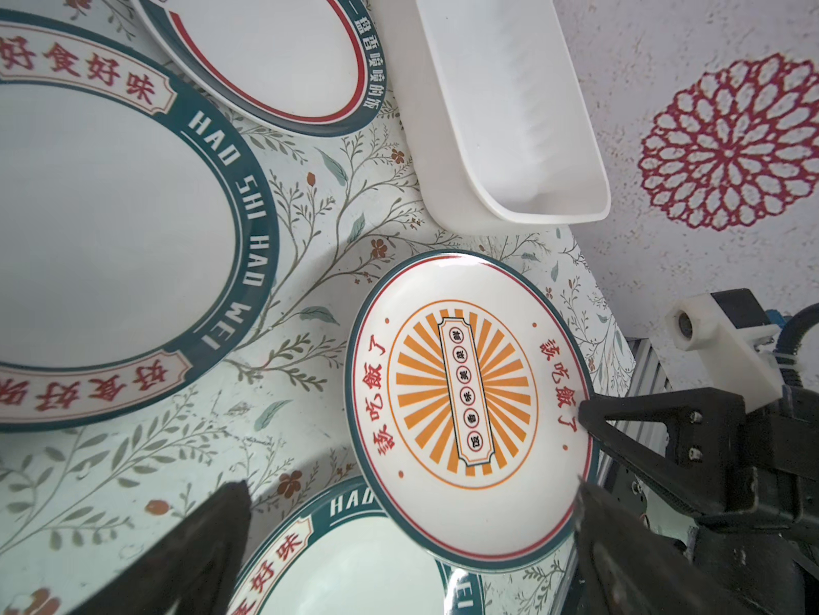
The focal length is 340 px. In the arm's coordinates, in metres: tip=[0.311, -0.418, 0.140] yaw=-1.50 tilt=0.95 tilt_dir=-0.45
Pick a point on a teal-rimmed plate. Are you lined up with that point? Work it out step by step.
Teal-rimmed plate: pixel (351, 565)
Spot straight below the gripper: (281, 460)
Gap right in the image ≈ 0.049 m
Gap up in the image ≈ -0.059 m
Image right, in the arm's axes = (cos(yaw), sin(yaw)) = (cos(-1.50), sin(-1.50)) = (0.071, -0.997)
Image up, in the arm's axes = (-sin(yaw), cos(yaw)) = (0.997, 0.071)
Move = gap right × image right + gap up × image up = 0.049 × (0.071, -0.997) + (-0.059) × (0.997, 0.071) = (-0.055, -0.053) m
Goal = tip + move = (0.311, -0.418) + (-0.055, -0.053) = (0.256, -0.471) m
Length of the move = √((-0.055)² + (-0.053)²) = 0.076 m
Lined up (within 0.02 m)? 0.076 ≥ 0.02, so no
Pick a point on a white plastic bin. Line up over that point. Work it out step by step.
White plastic bin: pixel (505, 132)
Spot straight below the gripper: (281, 460)
Gap right in the image ≈ 0.213 m
Gap up in the image ≈ 0.324 m
Image right, in the arm's axes = (cos(yaw), sin(yaw)) = (cos(-1.50), sin(-1.50)) = (0.071, -0.997)
Image up, in the arm's axes = (-sin(yaw), cos(yaw)) = (0.997, 0.071)
Move = gap right × image right + gap up × image up = 0.213 × (0.071, -0.997) + 0.324 × (0.997, 0.071) = (0.338, -0.189) m
Goal = tip + move = (0.311, -0.418) + (0.338, -0.189) = (0.649, -0.607) m
Length of the move = √(0.338² + (-0.189)²) = 0.387 m
Lined up before the move (within 0.02 m)? 0.387 ≥ 0.02, so no
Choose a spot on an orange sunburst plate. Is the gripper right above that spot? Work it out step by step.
Orange sunburst plate: pixel (466, 393)
Spot straight below the gripper: (281, 460)
Gap right in the image ≈ 0.102 m
Gap up in the image ≈ 0.037 m
Image right, in the arm's axes = (cos(yaw), sin(yaw)) = (cos(-1.50), sin(-1.50)) = (0.071, -0.997)
Image up, in the arm's axes = (-sin(yaw), cos(yaw)) = (0.997, 0.071)
Move = gap right × image right + gap up × image up = 0.102 × (0.071, -0.997) + 0.037 × (0.997, 0.071) = (0.044, -0.099) m
Goal = tip + move = (0.311, -0.418) + (0.044, -0.099) = (0.355, -0.517) m
Length of the move = √(0.044² + (-0.099)²) = 0.108 m
Lined up (within 0.02 m)? 0.108 ≥ 0.02, so no
